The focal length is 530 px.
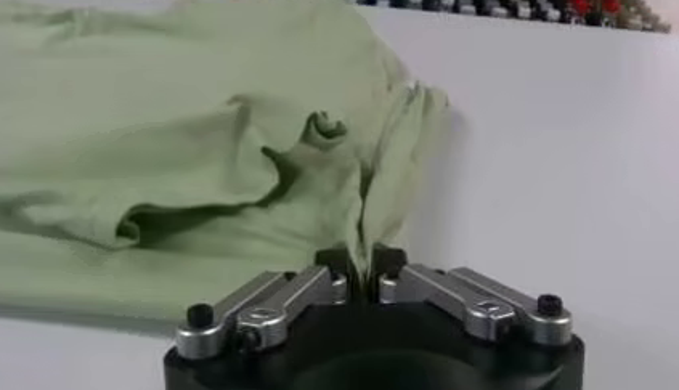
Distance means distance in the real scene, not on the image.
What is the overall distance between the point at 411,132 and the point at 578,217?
0.324 ft

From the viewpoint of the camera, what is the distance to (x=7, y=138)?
31.3 centimetres

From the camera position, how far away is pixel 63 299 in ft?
0.806

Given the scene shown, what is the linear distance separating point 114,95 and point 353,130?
16.8cm

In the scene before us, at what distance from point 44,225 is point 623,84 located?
15.76 inches

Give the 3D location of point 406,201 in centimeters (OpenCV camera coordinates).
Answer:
(3.5, 0.3, 26.9)

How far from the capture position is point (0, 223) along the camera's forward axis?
274 mm

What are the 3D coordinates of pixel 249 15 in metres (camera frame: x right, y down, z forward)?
(-0.077, -0.156, 0.461)

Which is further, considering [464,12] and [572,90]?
[464,12]

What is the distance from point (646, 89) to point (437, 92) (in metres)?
0.188

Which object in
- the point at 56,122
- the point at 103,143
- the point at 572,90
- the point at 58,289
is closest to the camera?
the point at 58,289

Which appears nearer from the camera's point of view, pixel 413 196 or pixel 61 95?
pixel 413 196

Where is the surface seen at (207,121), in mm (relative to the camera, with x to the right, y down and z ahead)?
(-69, -39, 287)

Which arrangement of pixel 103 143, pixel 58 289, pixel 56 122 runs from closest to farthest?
pixel 58 289, pixel 103 143, pixel 56 122

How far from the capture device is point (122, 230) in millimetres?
265

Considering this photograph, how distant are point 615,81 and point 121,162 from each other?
1.182 feet

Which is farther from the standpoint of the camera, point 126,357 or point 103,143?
point 103,143

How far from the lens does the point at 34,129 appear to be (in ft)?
1.063

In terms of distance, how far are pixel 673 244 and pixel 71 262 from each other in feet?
0.933

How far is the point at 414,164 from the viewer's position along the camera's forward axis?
0.280 meters

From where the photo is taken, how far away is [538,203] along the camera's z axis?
0.266 metres

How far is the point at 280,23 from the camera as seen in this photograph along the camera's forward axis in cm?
45.0

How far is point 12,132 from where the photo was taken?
31.8 cm
